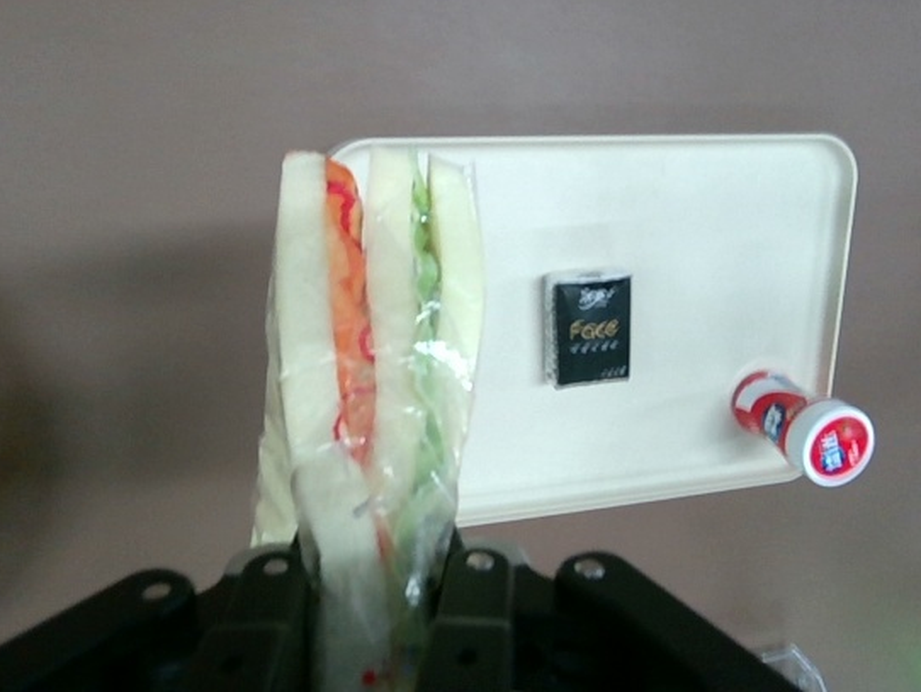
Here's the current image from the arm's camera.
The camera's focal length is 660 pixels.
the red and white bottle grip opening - 4.6 cm.
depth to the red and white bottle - 42.8 cm.
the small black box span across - 5.6 cm.
